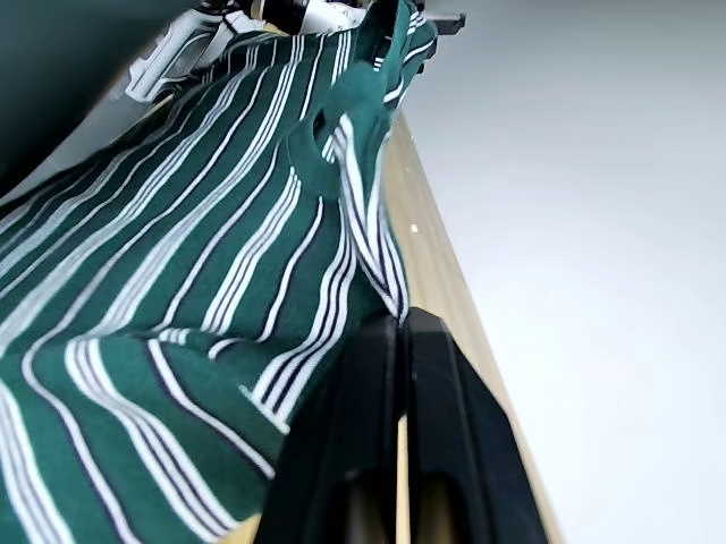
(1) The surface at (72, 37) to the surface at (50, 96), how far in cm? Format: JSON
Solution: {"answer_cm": 7.0}
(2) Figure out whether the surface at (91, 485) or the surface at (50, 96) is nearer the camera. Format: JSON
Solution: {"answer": "surface at (91, 485)"}
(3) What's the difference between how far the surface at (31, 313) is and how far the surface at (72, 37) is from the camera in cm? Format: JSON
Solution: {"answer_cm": 3.6}
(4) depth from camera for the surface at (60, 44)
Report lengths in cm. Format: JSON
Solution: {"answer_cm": 12.6}
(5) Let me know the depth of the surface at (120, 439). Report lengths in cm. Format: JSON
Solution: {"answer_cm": 12.2}
